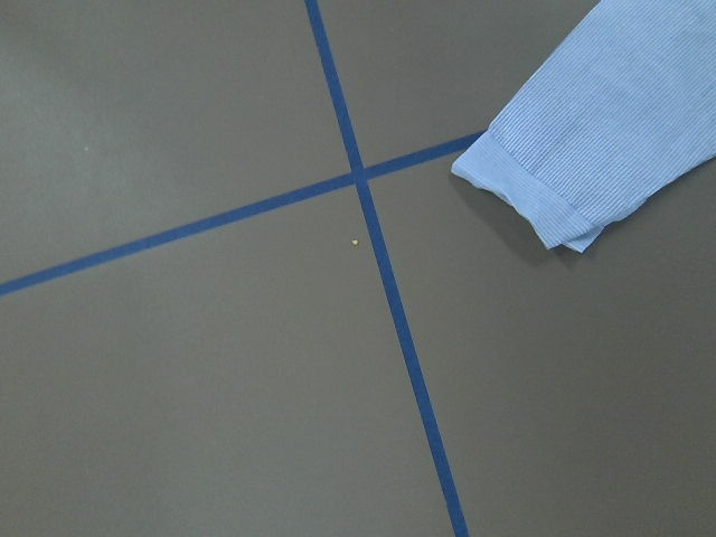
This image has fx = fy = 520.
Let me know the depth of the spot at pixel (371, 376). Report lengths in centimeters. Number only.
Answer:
40.0
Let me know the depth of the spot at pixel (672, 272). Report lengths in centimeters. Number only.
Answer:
37.8
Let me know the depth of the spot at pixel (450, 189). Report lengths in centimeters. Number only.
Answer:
40.4
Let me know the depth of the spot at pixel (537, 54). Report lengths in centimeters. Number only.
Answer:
40.5
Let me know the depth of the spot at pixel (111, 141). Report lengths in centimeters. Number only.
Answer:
44.4
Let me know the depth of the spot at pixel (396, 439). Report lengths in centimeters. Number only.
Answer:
39.3
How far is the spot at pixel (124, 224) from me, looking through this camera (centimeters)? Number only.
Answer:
43.6
